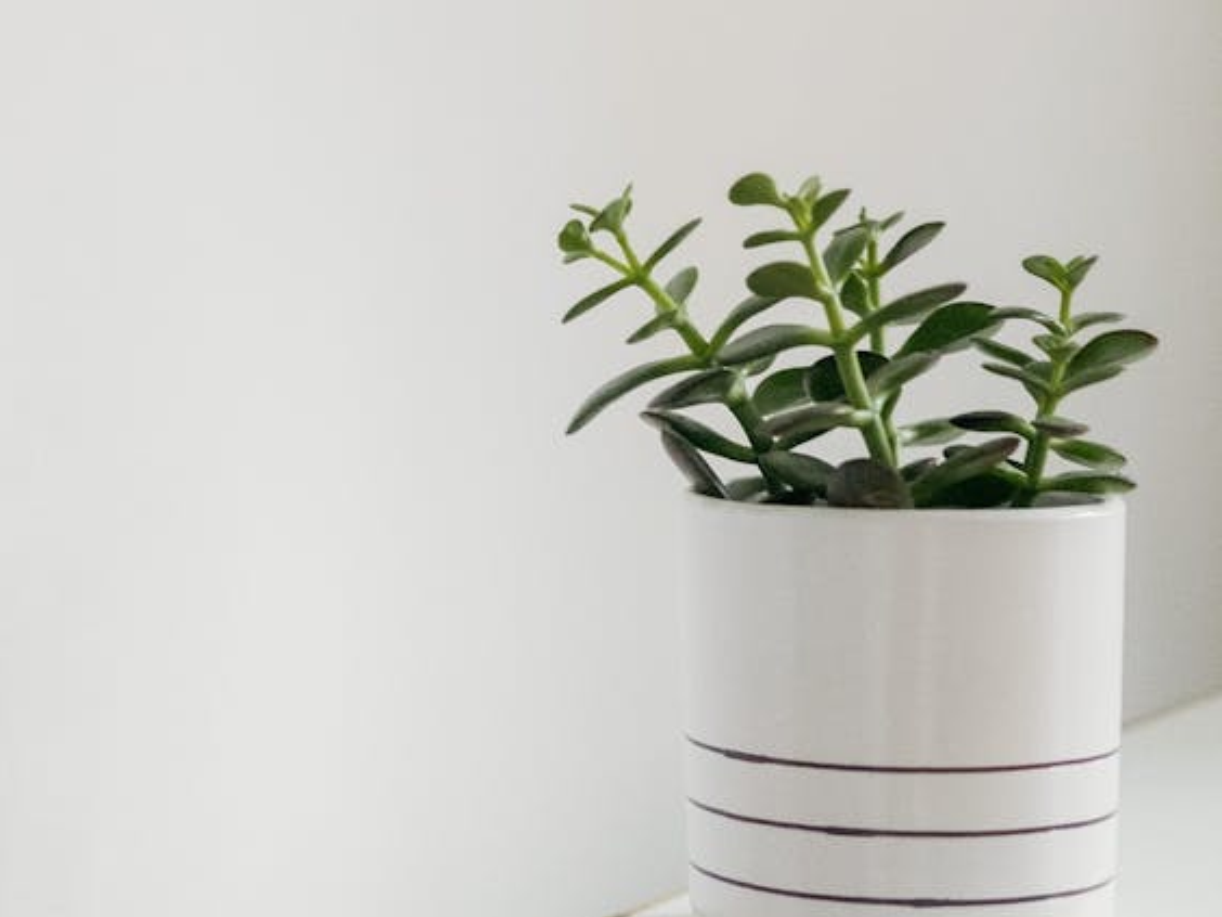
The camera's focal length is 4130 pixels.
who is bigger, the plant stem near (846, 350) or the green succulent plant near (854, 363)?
Setting the plant stem near (846, 350) against the green succulent plant near (854, 363), the bigger one is the green succulent plant.

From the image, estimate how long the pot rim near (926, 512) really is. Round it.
Physically, the pot rim near (926, 512) is about 0.13 metres in length.

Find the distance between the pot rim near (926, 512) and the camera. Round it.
From where the picture was taken, the pot rim near (926, 512) is about 1.16 metres away.

